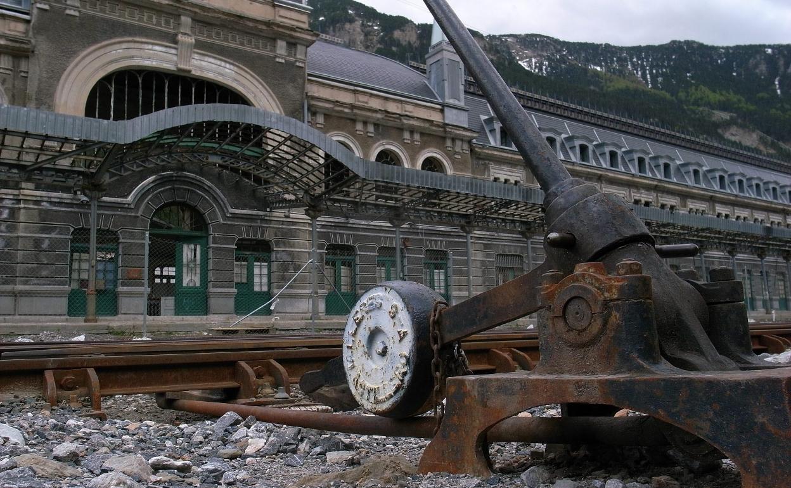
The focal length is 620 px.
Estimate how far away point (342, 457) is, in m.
3.74
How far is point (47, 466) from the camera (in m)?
3.04
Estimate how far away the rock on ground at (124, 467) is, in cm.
311.1
